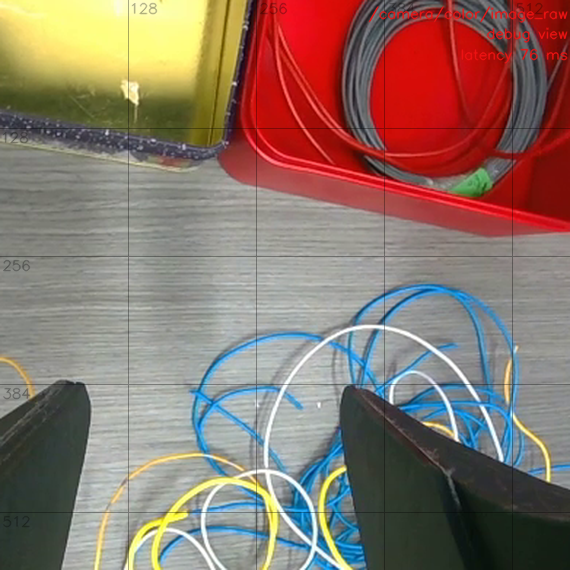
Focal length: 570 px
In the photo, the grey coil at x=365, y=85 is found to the right of the gripper.
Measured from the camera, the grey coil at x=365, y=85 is 28cm away.
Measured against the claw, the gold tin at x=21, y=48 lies left.
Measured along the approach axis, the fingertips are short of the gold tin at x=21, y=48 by 17cm.
